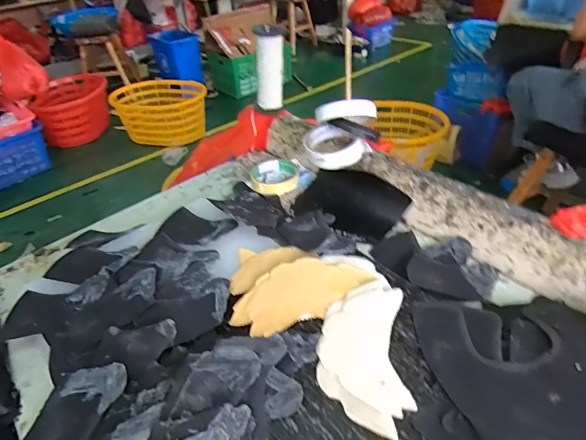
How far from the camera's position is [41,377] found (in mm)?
454

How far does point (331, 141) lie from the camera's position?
0.660 metres

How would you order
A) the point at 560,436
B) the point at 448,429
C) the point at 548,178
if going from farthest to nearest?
the point at 548,178 → the point at 448,429 → the point at 560,436

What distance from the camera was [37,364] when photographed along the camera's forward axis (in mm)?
473

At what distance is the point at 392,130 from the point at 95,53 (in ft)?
6.204

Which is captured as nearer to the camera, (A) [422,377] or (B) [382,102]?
(A) [422,377]

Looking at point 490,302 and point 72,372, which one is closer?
point 72,372

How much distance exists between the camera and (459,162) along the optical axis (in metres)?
2.188

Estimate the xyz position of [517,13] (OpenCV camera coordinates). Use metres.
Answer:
(0.879, -0.808, 1.556)

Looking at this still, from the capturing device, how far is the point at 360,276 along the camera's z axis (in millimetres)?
486

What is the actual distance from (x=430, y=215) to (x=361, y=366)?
0.271 metres

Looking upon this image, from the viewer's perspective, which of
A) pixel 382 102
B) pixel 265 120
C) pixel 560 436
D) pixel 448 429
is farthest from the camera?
pixel 382 102

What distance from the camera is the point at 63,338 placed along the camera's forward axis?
17.94 inches

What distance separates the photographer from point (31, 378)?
0.454m

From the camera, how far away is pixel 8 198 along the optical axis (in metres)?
2.225

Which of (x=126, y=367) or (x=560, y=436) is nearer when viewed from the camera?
(x=560, y=436)

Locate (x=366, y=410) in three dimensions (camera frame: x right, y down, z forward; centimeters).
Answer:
(6.7, 17.4, 36.5)

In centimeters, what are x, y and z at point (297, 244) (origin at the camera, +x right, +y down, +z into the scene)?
(0.7, 3.5, 55.8)

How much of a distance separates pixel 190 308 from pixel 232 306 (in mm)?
50

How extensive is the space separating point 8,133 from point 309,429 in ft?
8.464

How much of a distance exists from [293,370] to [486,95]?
2084 mm

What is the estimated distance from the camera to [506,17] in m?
1.584

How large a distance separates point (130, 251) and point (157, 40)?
2.297 m
